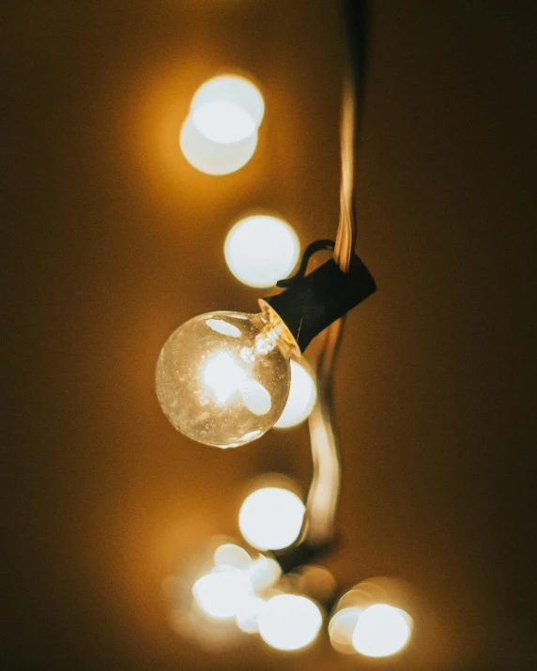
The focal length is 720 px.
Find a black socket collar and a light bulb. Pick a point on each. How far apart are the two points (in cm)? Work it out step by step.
Black socket collar: at (320, 295), depth ≈ 20.8 cm
Light bulb: at (225, 376), depth ≈ 21.4 cm
Gap in the image plane ≈ 3.7 cm
Depth gap = 21.4 - 20.8 = 0.6 cm
Total distance = √(gap in the image plane² + depth gap²) = √(3.7² + 0.6²) = 3.7 cm
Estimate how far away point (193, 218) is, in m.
0.253
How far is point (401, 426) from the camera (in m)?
0.288
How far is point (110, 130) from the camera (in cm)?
24.1
